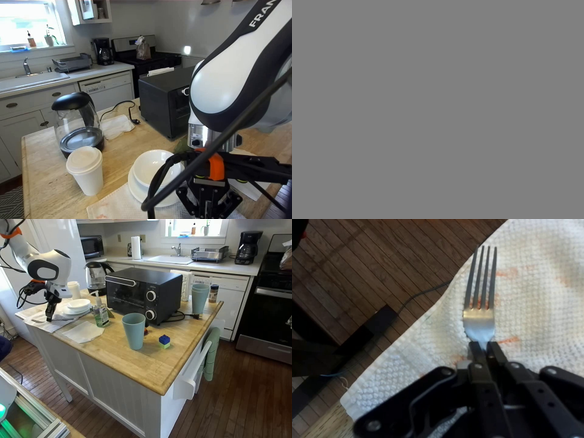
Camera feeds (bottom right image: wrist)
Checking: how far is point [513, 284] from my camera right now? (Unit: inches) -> 7.7
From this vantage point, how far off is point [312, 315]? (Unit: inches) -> 44.7
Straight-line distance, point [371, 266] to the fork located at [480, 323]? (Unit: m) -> 1.113
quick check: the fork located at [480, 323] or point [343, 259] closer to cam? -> fork located at [480, 323]
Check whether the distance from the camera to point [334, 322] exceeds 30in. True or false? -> true
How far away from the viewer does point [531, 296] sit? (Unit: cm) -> 19.4
